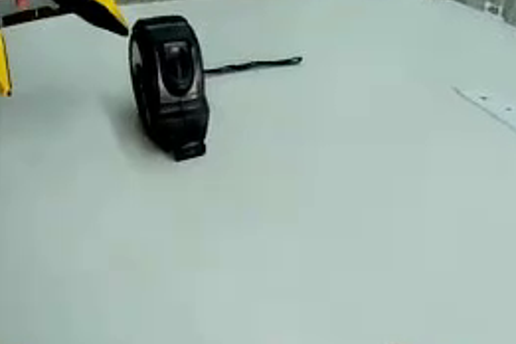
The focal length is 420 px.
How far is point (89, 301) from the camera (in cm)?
20.2
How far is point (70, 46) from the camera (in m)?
0.504
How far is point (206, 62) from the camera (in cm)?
46.0
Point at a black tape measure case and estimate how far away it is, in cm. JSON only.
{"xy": [167, 56], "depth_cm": 28.5}
